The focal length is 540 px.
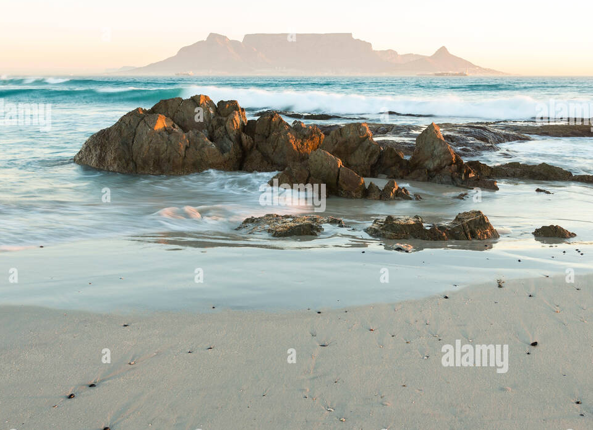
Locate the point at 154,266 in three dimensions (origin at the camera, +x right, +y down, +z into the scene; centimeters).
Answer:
(-149, 55, 566)

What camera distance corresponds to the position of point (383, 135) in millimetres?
19439

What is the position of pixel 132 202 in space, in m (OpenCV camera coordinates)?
(-3.03, -0.24, 9.95)

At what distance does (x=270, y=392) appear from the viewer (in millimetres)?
3123

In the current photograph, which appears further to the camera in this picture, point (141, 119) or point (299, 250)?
point (141, 119)

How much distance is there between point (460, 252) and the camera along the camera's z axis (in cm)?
618

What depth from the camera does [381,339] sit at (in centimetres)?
380

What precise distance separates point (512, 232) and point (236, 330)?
487 centimetres

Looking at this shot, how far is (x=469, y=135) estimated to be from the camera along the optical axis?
1918cm

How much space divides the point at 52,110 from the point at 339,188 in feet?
107

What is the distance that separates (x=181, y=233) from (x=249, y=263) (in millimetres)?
2183

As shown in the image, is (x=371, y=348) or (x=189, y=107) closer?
(x=371, y=348)

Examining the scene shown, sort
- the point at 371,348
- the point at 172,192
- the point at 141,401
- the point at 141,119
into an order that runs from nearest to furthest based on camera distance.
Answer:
the point at 141,401, the point at 371,348, the point at 172,192, the point at 141,119

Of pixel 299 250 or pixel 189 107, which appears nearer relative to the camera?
pixel 299 250

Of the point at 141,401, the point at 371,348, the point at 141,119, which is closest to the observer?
the point at 141,401

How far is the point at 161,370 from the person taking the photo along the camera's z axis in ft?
11.1

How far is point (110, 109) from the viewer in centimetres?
3870

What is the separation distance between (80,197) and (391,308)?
25.2ft

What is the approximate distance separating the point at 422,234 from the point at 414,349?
3.38 metres

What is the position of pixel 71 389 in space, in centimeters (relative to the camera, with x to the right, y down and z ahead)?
(-132, 103, 315)

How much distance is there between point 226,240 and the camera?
6.96m

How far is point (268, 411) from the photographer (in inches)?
116

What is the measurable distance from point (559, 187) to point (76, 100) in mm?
44538
